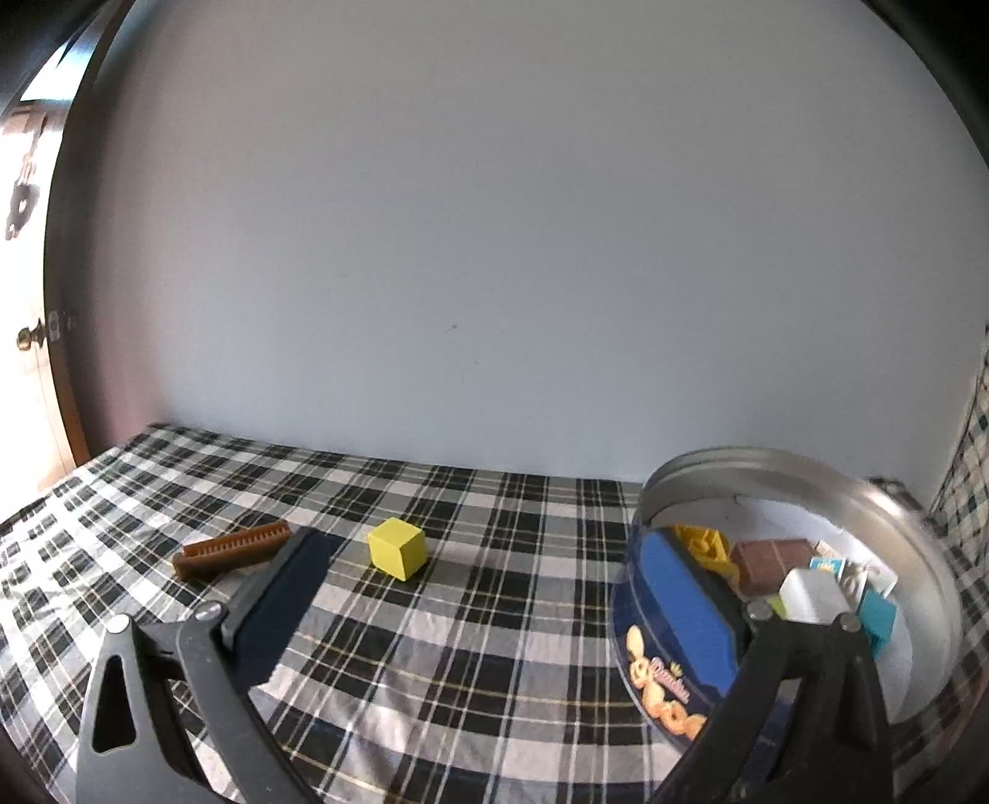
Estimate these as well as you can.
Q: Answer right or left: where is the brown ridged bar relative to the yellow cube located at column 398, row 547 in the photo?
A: left
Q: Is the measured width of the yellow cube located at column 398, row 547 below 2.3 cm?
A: no
